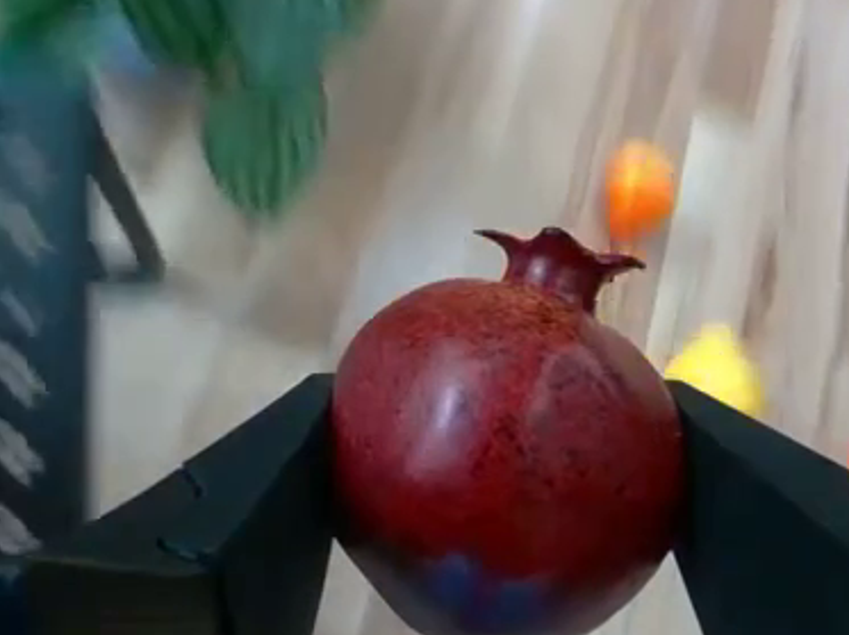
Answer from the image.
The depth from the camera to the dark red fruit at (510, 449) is 3.1 inches.
